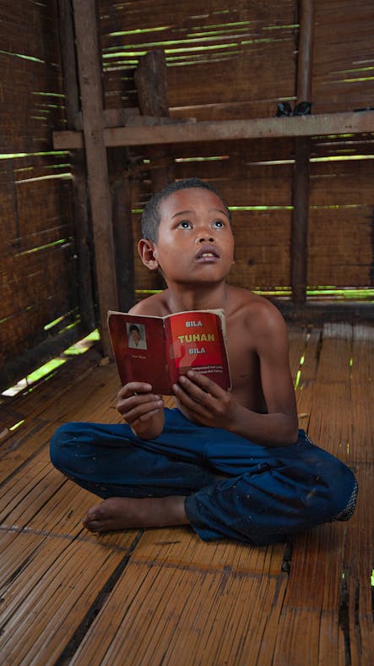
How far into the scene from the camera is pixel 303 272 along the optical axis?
4.43 m

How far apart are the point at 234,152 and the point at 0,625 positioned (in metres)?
3.61

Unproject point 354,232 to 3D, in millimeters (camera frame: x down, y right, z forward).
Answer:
(-749, 1240, 4298)

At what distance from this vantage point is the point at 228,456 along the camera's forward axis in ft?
6.30

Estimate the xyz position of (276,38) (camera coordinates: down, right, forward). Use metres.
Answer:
(-2.05, 0.62, 4.02)

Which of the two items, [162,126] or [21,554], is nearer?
[21,554]

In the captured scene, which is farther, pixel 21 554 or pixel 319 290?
pixel 319 290

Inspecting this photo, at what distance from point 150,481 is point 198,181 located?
1.03m

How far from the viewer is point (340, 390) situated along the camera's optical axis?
3073 mm

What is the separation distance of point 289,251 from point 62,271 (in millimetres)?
1722

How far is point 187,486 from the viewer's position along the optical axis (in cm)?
199

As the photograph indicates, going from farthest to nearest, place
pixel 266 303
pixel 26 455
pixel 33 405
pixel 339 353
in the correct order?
pixel 339 353 → pixel 33 405 → pixel 26 455 → pixel 266 303

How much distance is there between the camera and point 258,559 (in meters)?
1.75

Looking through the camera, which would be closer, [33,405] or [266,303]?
[266,303]

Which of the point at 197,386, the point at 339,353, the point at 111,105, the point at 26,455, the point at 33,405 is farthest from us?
the point at 111,105

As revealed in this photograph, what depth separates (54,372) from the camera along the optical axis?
3.56 m

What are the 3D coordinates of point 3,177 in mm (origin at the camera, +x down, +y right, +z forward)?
(-893, -1049, 3303)

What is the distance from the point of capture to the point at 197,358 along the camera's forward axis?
1.56m

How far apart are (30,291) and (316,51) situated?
254cm

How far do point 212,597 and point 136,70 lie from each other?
3.19 metres

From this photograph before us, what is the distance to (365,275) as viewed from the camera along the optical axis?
4.36m

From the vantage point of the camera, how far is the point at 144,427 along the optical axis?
1760 mm

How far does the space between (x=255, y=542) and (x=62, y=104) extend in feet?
11.1
